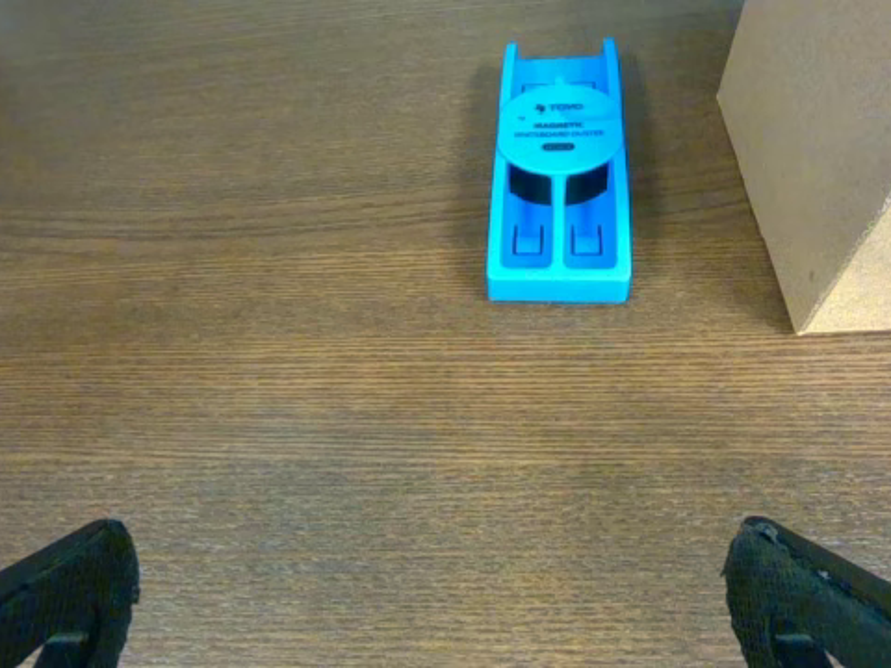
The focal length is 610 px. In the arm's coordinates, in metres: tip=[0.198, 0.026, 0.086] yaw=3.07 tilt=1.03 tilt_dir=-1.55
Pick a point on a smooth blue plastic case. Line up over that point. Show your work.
Smooth blue plastic case: pixel (557, 249)
Spot straight below the gripper: (482, 626)
Gap right in the image ≈ 0.033 m
Gap up in the image ≈ 0.124 m
Image right, in the arm's axes = (cos(yaw), sin(yaw)) = (cos(3.07), sin(3.07)) = (-0.997, 0.072)
Image up, in the arm's axes = (-sin(yaw), cos(yaw)) = (-0.072, -0.997)
Move = gap right × image right + gap up × image up = 0.033 × (-0.997, 0.072) + 0.124 × (-0.072, -0.997) = (-0.042, -0.121) m
New position = tip + move = (0.198, 0.026) + (-0.042, -0.121) = (0.156, -0.095) m
Distance to move = √((-0.042)² + (-0.121)²) = 0.128 m
Lined up before moving (within 0.02 m)? 0.128 ≥ 0.02, so no
